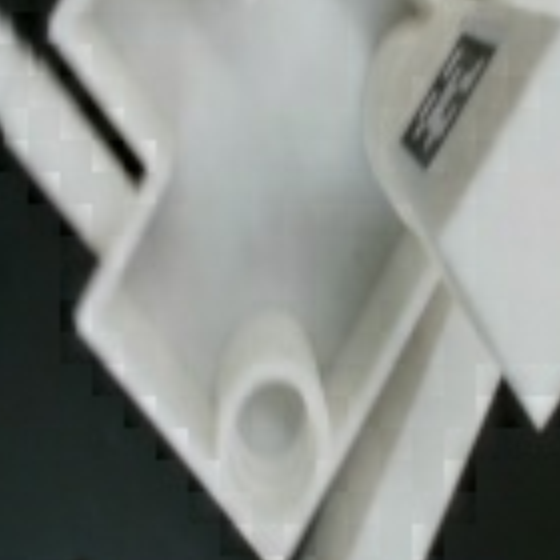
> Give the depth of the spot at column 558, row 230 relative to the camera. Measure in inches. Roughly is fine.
4in
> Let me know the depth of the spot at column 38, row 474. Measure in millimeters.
201mm
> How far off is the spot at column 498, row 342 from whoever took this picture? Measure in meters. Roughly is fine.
0.11m
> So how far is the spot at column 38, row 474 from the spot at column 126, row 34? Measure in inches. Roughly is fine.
3in
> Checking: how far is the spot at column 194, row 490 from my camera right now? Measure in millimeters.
208mm
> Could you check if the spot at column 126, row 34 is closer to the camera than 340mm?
yes
